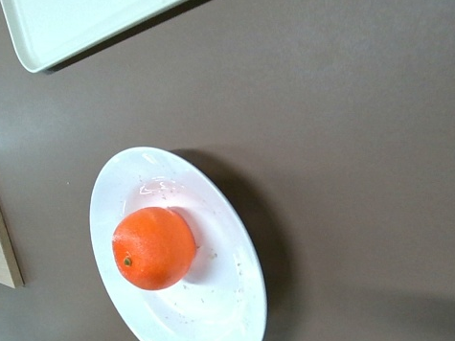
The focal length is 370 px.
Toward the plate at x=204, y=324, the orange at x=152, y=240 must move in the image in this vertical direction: down.
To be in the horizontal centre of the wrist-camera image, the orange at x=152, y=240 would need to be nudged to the right.
